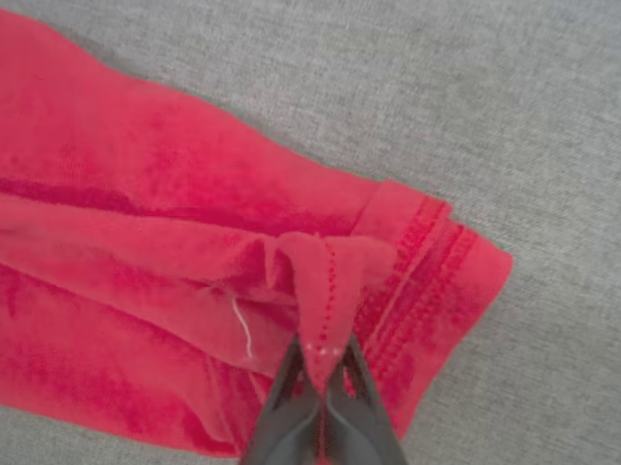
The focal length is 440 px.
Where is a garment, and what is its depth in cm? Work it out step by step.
Pixel: (38, 236)
Endpoints: (33, 411), (137, 79)
Size in pixels = sqrt((137 - 33)^2 + (411 - 79)^2) = 348 px
Actual size: about 11.4 cm
Distance from the camera = focal length * actual size / size in pixels = 440 * 11.4 / 348 = 14.4 cm
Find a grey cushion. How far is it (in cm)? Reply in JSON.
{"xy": [617, 91], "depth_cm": 12.9}
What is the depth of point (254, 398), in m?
0.135
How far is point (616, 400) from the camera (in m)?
0.129
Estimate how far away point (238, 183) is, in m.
0.132
